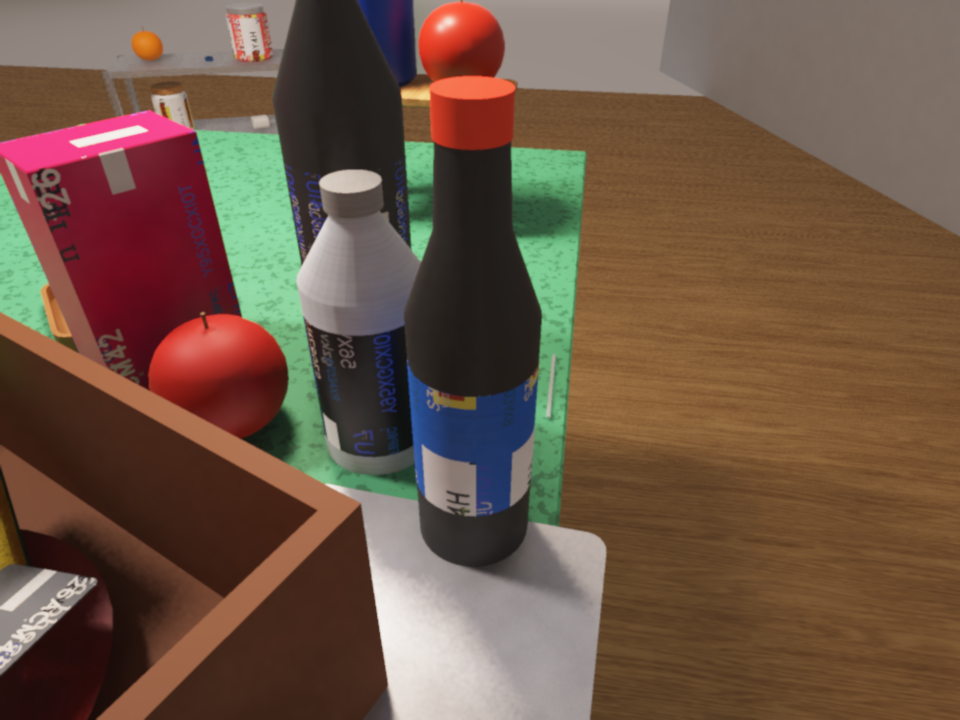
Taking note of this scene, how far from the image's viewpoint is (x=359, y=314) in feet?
1.090

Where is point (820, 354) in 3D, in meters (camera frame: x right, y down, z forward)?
(1.016, -0.016, 1.981)

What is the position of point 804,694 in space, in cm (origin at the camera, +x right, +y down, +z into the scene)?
(56.9, 58.6, 116.3)

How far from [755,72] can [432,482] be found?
4.101 m

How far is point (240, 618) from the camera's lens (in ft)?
0.623

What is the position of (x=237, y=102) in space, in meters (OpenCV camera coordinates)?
(-1.494, -1.587, 4.091)

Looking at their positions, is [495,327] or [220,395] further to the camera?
[220,395]

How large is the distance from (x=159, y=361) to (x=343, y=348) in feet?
0.399

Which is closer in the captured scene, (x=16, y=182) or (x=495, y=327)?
(x=495, y=327)

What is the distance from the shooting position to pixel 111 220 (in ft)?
1.296

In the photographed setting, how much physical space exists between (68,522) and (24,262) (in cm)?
36.4

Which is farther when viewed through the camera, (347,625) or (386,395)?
(386,395)

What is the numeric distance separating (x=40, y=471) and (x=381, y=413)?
0.210m

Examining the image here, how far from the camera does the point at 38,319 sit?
0.537 metres

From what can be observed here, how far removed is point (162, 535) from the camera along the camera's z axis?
329 millimetres

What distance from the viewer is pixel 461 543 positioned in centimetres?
33.6

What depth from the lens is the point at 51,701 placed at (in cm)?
27.5

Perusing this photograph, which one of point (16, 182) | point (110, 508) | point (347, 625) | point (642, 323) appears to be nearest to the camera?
point (347, 625)

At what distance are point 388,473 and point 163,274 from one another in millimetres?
198

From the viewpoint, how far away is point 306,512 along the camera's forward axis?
0.746 feet

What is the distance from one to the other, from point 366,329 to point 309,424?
0.415ft

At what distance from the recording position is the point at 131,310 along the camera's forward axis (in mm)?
427

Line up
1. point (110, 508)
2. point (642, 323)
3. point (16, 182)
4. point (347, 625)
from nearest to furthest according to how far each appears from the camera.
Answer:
1. point (347, 625)
2. point (110, 508)
3. point (16, 182)
4. point (642, 323)
